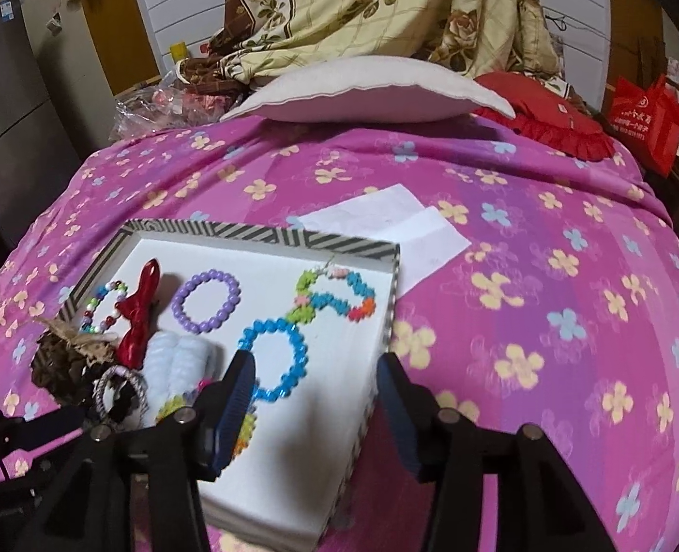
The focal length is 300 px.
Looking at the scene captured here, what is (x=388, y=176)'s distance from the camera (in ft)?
1.198

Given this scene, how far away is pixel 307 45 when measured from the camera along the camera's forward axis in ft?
2.140

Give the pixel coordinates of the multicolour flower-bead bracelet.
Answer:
(334, 298)

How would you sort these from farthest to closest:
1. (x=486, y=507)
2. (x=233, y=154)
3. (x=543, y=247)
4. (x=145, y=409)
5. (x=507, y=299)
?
(x=233, y=154) → (x=543, y=247) → (x=507, y=299) → (x=145, y=409) → (x=486, y=507)

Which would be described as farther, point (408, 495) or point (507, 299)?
point (507, 299)

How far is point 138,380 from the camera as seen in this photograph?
0.188 m

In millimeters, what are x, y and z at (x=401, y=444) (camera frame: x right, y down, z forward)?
(20, 52, 80)

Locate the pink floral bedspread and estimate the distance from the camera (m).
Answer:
(544, 290), 0.235 m

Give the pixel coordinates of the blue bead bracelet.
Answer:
[278, 358]

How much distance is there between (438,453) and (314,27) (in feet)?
3.077

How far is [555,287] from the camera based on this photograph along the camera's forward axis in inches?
9.27

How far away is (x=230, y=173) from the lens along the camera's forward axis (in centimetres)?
40.4

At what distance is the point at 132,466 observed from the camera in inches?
2.25

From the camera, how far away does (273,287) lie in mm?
258

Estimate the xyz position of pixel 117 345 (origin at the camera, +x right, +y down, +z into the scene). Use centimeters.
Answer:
(-20.7, 6.5, 21.5)

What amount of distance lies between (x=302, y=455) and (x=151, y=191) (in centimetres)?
42.9

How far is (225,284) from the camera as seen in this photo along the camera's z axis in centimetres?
26.6

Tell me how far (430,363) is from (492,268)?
11.9 centimetres

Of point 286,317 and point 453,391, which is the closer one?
point 453,391

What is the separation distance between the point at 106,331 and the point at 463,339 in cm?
34.2
